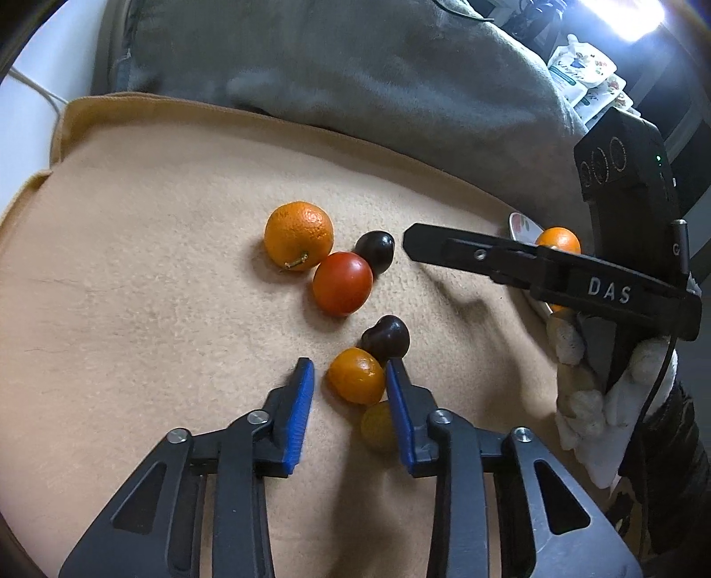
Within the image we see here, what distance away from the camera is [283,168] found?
18.1cm

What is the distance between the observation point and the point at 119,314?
9.3 centimetres

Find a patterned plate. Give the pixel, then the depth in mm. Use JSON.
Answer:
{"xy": [522, 225], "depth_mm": 291}

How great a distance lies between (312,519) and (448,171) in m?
0.299

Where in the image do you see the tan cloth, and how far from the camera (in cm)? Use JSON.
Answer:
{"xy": [156, 276], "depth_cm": 11.0}

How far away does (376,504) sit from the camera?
9.9 centimetres

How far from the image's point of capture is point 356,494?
9.9 centimetres

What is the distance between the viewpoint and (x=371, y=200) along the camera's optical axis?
20.3 cm

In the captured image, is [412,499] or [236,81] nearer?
[412,499]

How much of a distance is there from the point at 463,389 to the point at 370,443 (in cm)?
7.6

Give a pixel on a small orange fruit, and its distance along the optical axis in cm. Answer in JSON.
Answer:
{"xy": [356, 381], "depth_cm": 11.5}

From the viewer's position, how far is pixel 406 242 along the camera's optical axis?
135 millimetres

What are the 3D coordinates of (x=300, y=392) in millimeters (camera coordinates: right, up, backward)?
(-18, -35, -94)

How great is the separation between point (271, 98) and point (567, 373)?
0.974ft

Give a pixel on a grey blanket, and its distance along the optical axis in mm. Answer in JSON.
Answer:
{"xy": [356, 67], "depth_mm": 153}

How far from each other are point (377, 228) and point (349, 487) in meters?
0.162

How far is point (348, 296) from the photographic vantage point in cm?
13.2

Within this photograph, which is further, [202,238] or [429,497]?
[202,238]

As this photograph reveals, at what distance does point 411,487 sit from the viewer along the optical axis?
0.109 meters

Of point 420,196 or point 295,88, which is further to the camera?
point 420,196

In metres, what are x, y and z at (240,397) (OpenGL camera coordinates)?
(-0.046, -0.043, -0.103)

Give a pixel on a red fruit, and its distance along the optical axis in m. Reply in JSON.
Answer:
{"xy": [342, 283], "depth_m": 0.130}
